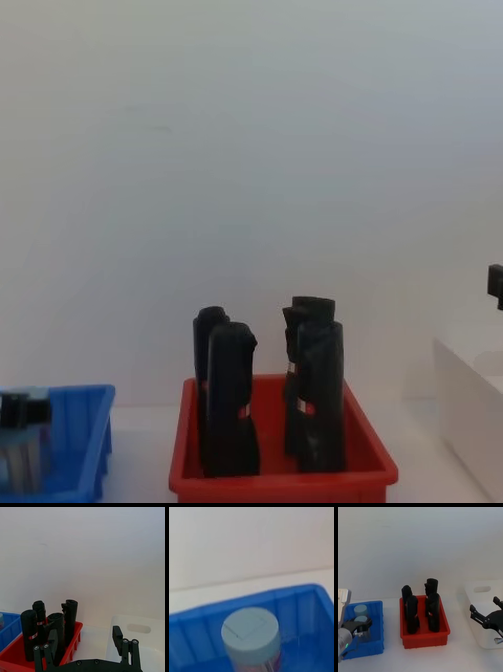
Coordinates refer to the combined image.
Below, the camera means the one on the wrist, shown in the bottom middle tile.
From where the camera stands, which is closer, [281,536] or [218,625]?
[218,625]

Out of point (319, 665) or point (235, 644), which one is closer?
point (235, 644)

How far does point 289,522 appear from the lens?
0.384 m

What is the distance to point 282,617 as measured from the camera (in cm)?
31.0

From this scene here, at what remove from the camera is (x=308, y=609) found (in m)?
0.309

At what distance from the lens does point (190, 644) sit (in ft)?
0.980

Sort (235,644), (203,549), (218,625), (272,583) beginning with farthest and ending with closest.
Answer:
(272,583) > (203,549) > (218,625) > (235,644)

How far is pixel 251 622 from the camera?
0.247 metres

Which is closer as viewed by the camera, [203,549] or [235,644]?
[235,644]

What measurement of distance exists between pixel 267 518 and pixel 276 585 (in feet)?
0.313

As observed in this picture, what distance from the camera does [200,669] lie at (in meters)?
0.308

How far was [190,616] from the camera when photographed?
0.927 ft

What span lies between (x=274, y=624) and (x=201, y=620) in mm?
79

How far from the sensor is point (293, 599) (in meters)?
0.298

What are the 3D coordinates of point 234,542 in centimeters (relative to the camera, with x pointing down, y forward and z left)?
(-6.1, 39.5, 2.1)

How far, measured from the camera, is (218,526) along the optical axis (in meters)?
0.379

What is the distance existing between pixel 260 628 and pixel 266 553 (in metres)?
0.189

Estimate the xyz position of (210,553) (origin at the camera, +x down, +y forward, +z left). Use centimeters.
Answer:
(-4.7, 40.0, 5.2)

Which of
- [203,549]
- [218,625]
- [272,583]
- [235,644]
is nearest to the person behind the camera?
[235,644]

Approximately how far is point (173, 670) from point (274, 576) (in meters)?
0.210

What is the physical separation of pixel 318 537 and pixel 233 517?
0.392 ft

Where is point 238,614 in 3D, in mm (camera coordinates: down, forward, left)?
(22, 255, 10)

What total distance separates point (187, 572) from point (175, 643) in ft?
0.476
